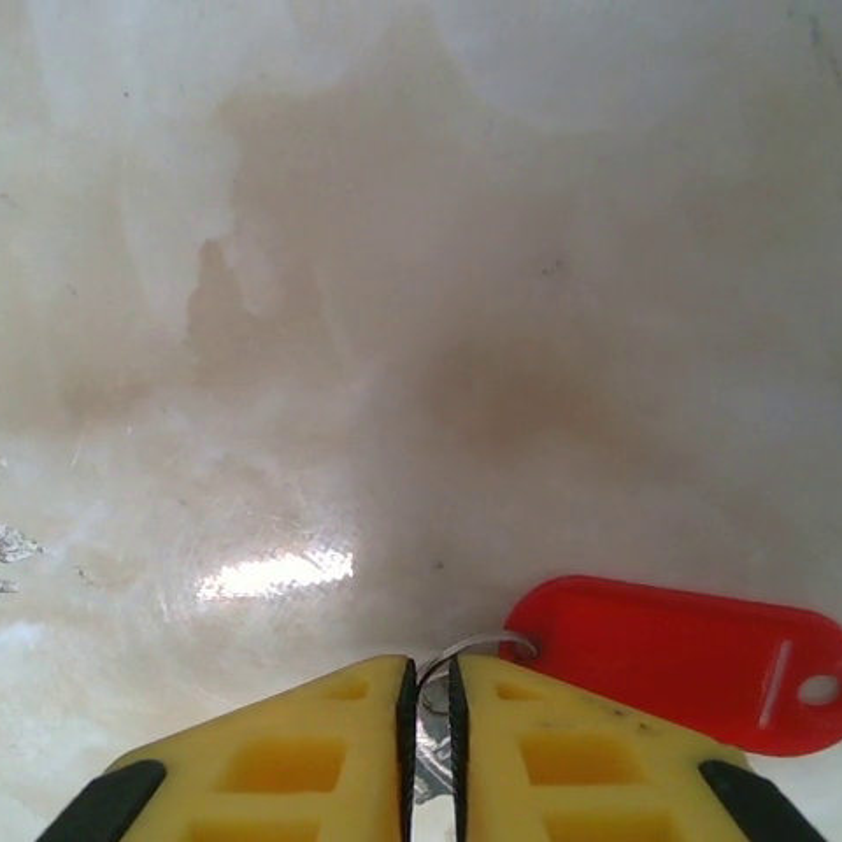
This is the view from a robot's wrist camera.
<question>Which way should the gripper drift, left or right, to bump into the red tag @ (770,679)?</question>
<answer>Right.</answer>
<question>Fill the blank with left or right so the sentence is correct for the camera view: 'The gripper is not to the ___ of the red tag @ (770,679).'</question>
<answer>Right.</answer>
